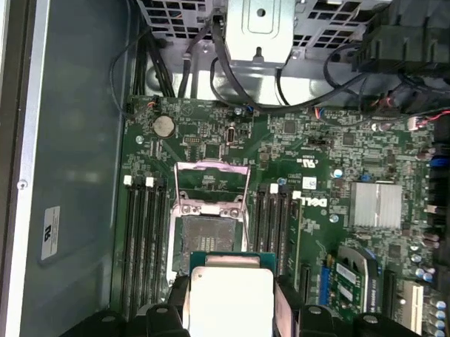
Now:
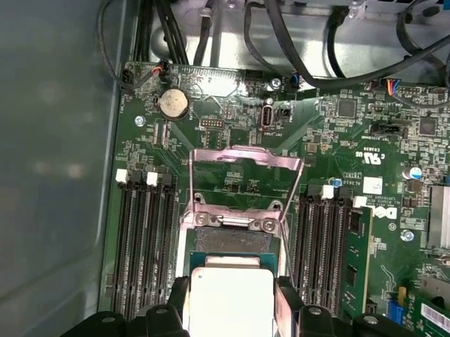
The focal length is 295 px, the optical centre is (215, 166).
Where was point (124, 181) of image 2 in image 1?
[129, 184]
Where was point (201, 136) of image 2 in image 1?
[184, 149]
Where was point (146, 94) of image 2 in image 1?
[143, 120]
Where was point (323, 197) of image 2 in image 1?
[271, 192]
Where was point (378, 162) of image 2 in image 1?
[313, 166]
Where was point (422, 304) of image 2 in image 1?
[337, 264]
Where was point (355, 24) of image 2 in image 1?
[298, 62]
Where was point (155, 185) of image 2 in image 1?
[151, 186]
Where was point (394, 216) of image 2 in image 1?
[325, 205]
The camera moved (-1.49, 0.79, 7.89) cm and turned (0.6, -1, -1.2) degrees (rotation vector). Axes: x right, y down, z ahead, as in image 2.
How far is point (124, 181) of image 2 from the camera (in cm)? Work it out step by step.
Match in image 1: (129, 184)
Lens distortion: small
Corrected for the turn = (129, 184) rotated by (-0.6, 1, 1.2) degrees = (134, 185)
Parallax in x = 134 - 124 = 10 px
Pixels from centre = 134 - 215 = -81 px
Depth = (focal length * move right - pixels from centre * move ahead) / parallax = (295 * (-1.49) - (-81) * 7.89) / 10 = (-439.55 - (-639.09)) / 10 = 199.54 / 10 = 20.0 cm
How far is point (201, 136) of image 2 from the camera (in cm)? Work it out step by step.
Match in image 1: (184, 149)
Lens distortion: small
Corrected for the turn = (184, 149) rotated by (-0.6, 1, 1.2) degrees = (190, 152)
Parallax in y = 152 - 136 = 16 px
Pixels from centre = 152 - 166 = -14 px
Depth = (focal length * move down - pixels from centre * move ahead) / parallax = (295 * 0.79 - (-14) * 7.89) / 16 = (233.05 - (-110.46)) / 16 = 343.51 / 16 = 21.5 cm
